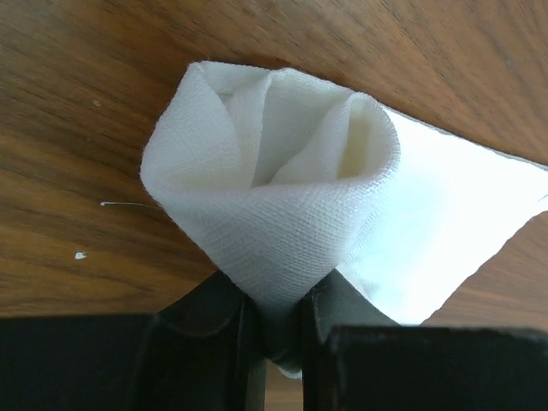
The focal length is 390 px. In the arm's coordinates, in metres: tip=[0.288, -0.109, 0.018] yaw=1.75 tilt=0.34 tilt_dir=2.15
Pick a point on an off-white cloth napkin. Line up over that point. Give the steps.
Off-white cloth napkin: pixel (421, 215)
Going straight down, the gripper lands at: (282, 225)
Offset right in the image ≈ 0.061 m
Offset up in the image ≈ -0.010 m (measured parallel to the ground, though from here the point appears above the landing spot)
Image right, in the arm's axes = (cos(yaw), sin(yaw)) = (cos(1.75), sin(1.75)) = (-0.178, 0.984)
Image up, in the arm's axes = (-sin(yaw), cos(yaw)) = (-0.984, -0.178)
Move = offset right × image right + offset up × image up = 0.061 × (-0.178, 0.984) + (-0.010) × (-0.984, -0.178) = (-0.001, 0.062) m
Goal = tip + move = (0.288, -0.109) + (-0.001, 0.062) = (0.287, -0.047) m
Distance to move = √((-0.001)² + 0.062²) = 0.062 m
Lined up before moving (within 0.02 m)? 0.062 ≥ 0.02, so no
